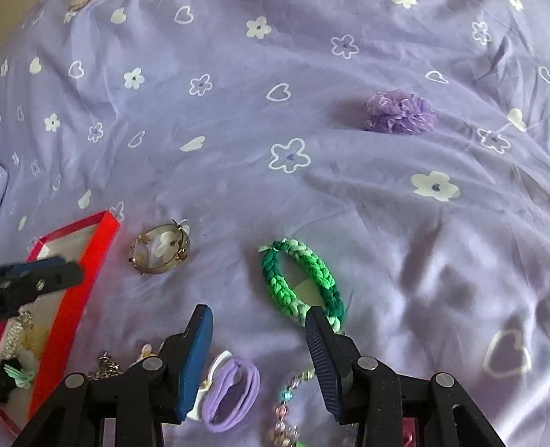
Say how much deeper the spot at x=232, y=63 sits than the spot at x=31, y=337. Close to 20.5 cm.
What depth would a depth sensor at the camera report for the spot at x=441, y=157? 21.9 cm from the camera.
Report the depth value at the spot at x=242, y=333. The depth is 17.0 cm.
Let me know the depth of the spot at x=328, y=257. Depth: 18.8 cm.
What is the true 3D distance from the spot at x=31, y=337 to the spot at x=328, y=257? Roughly 31.6 cm in a straight line.
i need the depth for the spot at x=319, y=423 11.7 cm from the camera.
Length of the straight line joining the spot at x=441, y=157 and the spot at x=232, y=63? It comes to 34.7 cm.
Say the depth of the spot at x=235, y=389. Looks like 13.6 cm.
